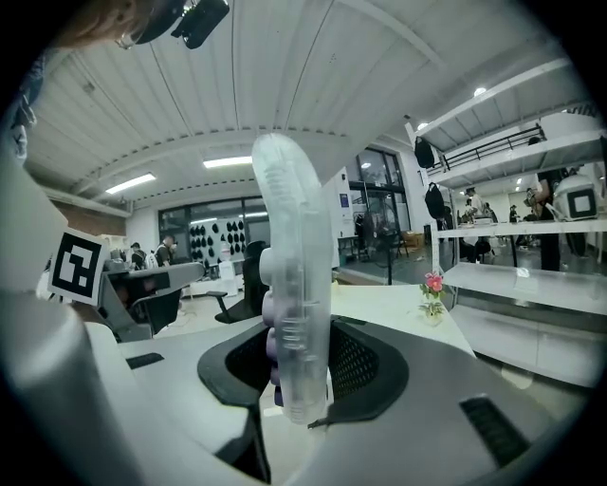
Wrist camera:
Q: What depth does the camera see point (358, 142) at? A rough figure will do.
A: 2.1 m
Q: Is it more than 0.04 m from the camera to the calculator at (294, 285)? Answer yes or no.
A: yes
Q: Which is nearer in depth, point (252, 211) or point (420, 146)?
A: point (420, 146)
